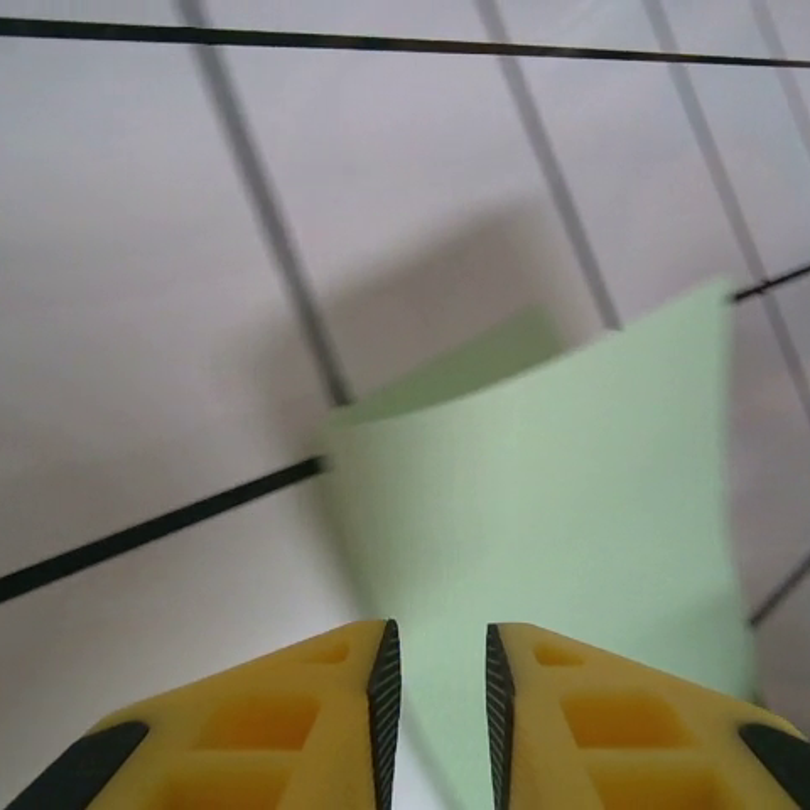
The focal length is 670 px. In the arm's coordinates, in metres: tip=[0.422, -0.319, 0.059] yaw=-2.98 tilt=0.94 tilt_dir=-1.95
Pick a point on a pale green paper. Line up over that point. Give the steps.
Pale green paper: pixel (532, 434)
Where the gripper would land: (302, 641)
Gap right in the image ≈ 0.034 m
Gap up in the image ≈ 0.041 m
Image right, in the arm's axes = (cos(yaw), sin(yaw)) = (cos(-2.98), sin(-2.98)) = (-0.987, -0.161)
Image up, in the arm's axes = (-sin(yaw), cos(yaw)) = (0.161, -0.987)
Move = gap right × image right + gap up × image up = 0.034 × (-0.987, -0.161) + 0.041 × (0.161, -0.987) = (-0.027, -0.046) m
New position = tip + move = (0.422, -0.319) + (-0.027, -0.046) = (0.395, -0.365) m
Length of the move = √((-0.027)² + (-0.046)²) = 0.053 m
Lined up to begin with (within 0.02 m)? 0.053 ≥ 0.02, so no
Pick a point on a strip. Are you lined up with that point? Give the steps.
Strip: pixel (63, 32)
Where the gripper would land: (302, 641)
Gap right in the image ≈ -0.060 m
Gap up in the image ≈ 0.116 m
Image right, in the arm's axes = (cos(yaw), sin(yaw)) = (cos(-2.98), sin(-2.98)) = (-0.987, -0.161)
Image up, in the arm's axes = (-sin(yaw), cos(yaw)) = (0.161, -0.987)
Move = gap right × image right + gap up × image up = -0.060 × (-0.987, -0.161) + 0.116 × (0.161, -0.987) = (0.078, -0.105) m
New position = tip + move = (0.422, -0.319) + (0.078, -0.105) = (0.500, -0.424) m
Length of the move = √(0.078² + (-0.105)²) = 0.131 m
Lined up (within 0.02 m)? 0.131 ≥ 0.02, so no
